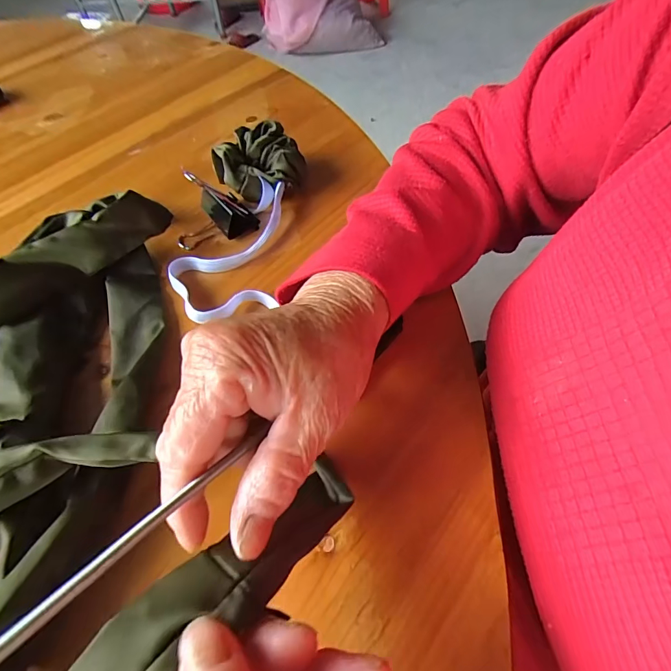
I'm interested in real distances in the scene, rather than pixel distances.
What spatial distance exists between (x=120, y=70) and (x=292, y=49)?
1749mm

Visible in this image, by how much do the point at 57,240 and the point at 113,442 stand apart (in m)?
0.169

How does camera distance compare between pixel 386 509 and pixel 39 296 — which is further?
pixel 39 296

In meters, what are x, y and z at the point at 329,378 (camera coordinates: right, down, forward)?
(-0.002, 0.017, 0.158)

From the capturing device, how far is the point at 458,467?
217 mm

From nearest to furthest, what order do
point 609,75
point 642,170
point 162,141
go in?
point 642,170
point 609,75
point 162,141

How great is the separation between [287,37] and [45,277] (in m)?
2.067

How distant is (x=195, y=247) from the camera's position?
0.331 meters

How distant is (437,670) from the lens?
0.562 ft

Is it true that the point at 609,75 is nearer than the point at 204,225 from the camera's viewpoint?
Yes

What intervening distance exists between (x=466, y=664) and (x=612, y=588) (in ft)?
0.226

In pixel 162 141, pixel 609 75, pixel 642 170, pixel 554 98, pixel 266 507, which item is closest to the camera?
pixel 266 507

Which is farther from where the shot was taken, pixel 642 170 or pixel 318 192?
pixel 318 192

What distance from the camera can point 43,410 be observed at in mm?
227

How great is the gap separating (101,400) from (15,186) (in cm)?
29.1

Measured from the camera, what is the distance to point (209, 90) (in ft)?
1.601

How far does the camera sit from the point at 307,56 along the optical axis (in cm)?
198.5

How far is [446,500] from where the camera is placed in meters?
0.209

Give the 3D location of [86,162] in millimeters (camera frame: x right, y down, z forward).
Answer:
(-258, -180, 421)

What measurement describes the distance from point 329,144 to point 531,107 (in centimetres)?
21.6

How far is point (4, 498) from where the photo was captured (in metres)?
0.187

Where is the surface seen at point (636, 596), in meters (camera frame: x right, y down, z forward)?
(0.105, 0.091, 0.142)

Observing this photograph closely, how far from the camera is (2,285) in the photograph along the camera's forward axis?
26.7cm
